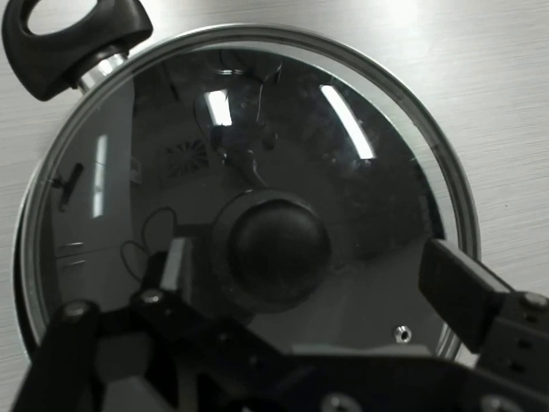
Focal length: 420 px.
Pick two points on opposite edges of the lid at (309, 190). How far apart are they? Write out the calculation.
Real size ≈ 23.4 cm
Opposite edges: (35, 178), (470, 197)
Apparent size = √((470 - 35)² + (197 - 178)²) = 435 px
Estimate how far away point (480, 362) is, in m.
0.086
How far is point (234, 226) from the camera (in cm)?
18.1
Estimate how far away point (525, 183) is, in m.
0.388
